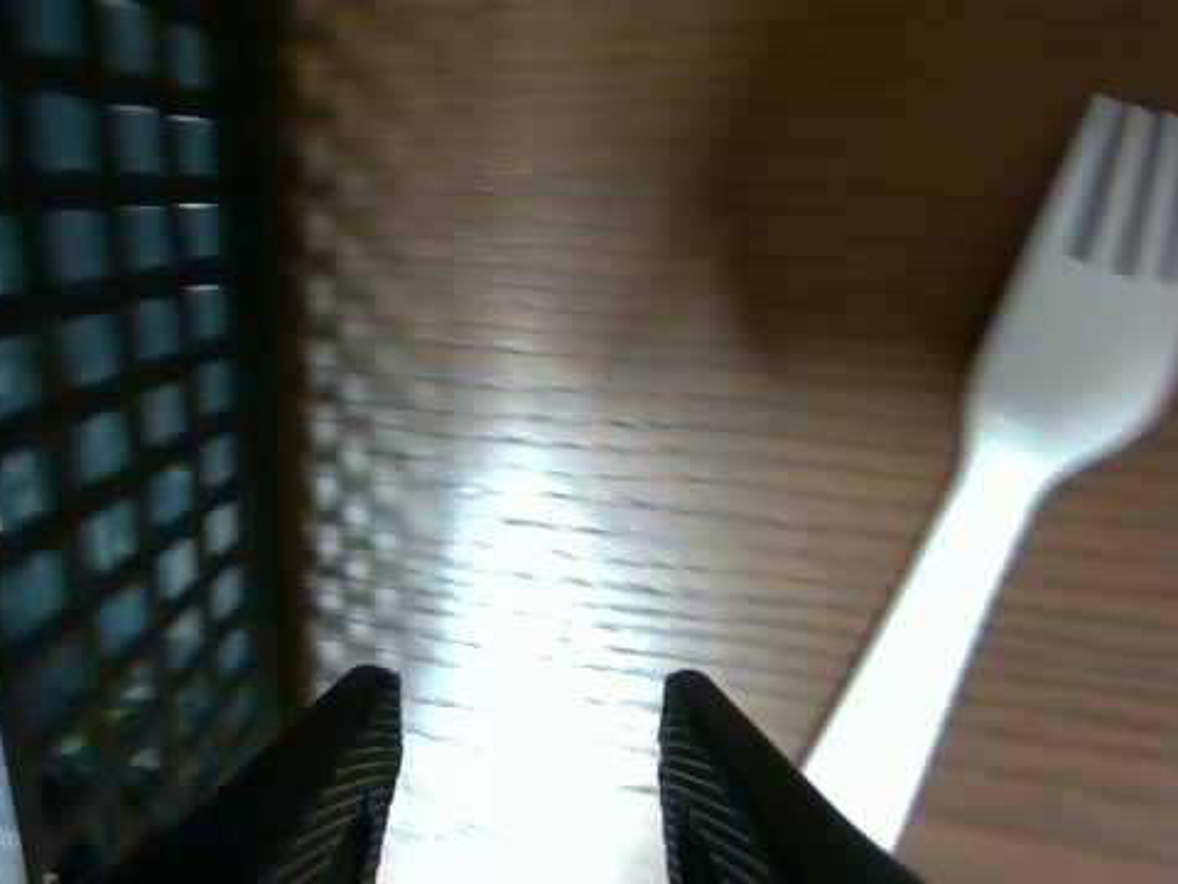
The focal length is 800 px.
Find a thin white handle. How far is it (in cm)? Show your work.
Location: (867, 762)
Opposite edges: (882, 621), (967, 658)
Size in the image = √((967 − 882)² + (658 − 621)²) = 93 px
Actual size ≈ 1.7 cm
Distance = focal length × actual size ÷ size in the image = 800 × 1.7 ÷ 93 = 14.6 cm
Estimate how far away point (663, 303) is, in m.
0.135
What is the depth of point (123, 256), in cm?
10.3
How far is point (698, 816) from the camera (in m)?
0.077
